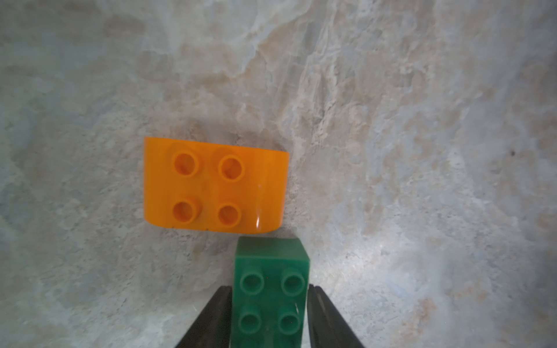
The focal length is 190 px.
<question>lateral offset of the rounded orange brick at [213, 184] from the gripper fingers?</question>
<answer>21 millimeters left.</answer>
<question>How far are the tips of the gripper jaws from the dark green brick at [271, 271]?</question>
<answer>26 millimeters away.</answer>
